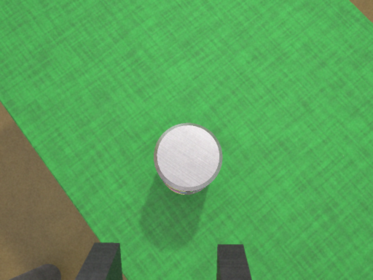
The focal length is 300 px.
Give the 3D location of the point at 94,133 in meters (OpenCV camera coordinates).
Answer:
(-0.133, -0.010, 0.436)

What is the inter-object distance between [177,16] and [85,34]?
147 millimetres

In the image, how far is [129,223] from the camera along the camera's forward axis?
410 millimetres

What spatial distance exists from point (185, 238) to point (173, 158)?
0.144 metres

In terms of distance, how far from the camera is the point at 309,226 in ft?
1.358

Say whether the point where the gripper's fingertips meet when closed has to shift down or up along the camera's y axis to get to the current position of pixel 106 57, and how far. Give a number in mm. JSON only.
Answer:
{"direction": "up", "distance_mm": 175}

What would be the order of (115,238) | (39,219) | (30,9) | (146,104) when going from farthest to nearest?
1. (39,219)
2. (30,9)
3. (146,104)
4. (115,238)

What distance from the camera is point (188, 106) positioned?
0.447 metres

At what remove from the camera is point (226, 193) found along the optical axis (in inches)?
16.59

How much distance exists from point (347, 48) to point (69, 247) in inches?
37.84

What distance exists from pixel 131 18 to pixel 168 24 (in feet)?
0.191

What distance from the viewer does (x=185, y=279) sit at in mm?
397

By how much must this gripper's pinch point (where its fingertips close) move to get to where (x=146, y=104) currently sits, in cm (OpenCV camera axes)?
(-5.3, -10.3, 33.0)

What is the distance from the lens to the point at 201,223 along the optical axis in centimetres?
41.2

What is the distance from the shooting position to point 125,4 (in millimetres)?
481

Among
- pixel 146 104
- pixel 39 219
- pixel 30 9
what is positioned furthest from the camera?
pixel 39 219

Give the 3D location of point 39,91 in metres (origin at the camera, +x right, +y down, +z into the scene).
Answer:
(-0.218, -0.072, 0.447)

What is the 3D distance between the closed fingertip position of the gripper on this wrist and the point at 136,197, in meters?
0.308

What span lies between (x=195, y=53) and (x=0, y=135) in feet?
2.987

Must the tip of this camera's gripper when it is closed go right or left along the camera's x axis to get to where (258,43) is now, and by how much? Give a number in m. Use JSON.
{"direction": "right", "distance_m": 0.119}

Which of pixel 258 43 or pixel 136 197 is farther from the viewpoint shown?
pixel 258 43

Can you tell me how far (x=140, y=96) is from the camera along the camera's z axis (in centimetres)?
44.9

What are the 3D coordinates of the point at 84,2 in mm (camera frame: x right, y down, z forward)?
(-161, -218, 480)

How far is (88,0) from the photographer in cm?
48.1

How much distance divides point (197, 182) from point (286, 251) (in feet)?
0.611
